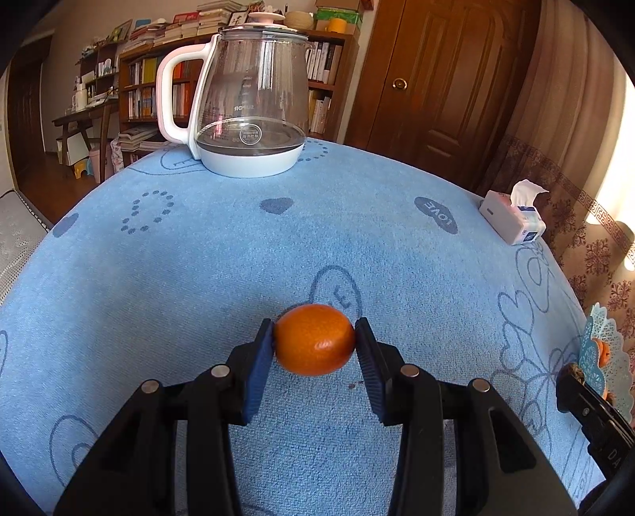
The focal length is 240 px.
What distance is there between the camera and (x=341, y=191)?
0.917ft

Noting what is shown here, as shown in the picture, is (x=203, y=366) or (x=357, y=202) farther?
(x=357, y=202)

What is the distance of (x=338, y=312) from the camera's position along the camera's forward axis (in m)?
0.116

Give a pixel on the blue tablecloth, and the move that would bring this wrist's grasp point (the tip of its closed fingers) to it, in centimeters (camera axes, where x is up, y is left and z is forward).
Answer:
[237, 246], offset (4.7, 6.1, 5.7)

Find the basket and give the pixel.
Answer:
[607,349]

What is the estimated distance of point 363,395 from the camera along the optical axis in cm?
12.8

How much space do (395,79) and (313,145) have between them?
101.3 centimetres

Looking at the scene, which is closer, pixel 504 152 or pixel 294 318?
pixel 294 318

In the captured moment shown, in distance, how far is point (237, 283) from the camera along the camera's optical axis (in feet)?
0.543

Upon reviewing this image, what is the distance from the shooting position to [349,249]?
210mm

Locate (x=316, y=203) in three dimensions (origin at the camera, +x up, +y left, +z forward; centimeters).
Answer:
(6.0, -0.2, 24.9)

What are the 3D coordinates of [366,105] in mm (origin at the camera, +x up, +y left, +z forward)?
(818, -273, 1072)

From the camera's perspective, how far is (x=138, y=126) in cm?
125.5

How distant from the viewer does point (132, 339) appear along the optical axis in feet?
0.381

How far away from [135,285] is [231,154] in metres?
0.177

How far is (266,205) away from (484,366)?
0.245 meters

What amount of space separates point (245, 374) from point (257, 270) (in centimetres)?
11.0

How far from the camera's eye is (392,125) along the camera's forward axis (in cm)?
109.9

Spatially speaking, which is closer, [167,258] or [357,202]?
[167,258]
